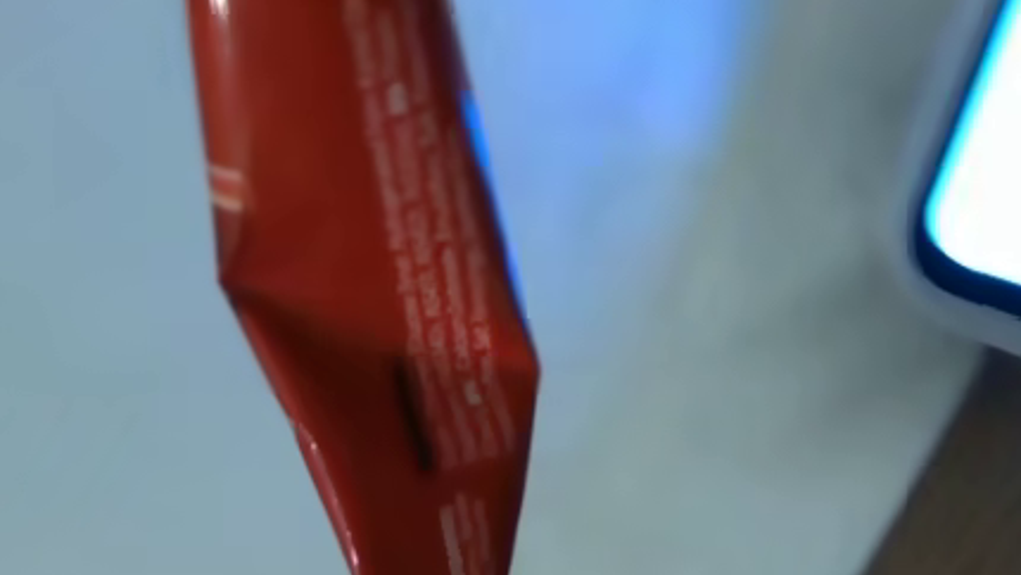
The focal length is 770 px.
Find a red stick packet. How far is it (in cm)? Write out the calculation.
Position in the image: (364, 267)
Endpoints: (268, 371), (519, 309)
Apparent span = √((519 − 268)² + (371 − 309)²) = 259 px
True span ≈ 2.1 cm
Distance from the camera = focal length × true span ÷ apparent span = 770 × 2.1 ÷ 259 = 6.2 cm
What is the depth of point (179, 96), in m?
0.18
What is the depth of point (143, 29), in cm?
17.5
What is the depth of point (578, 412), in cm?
24.5
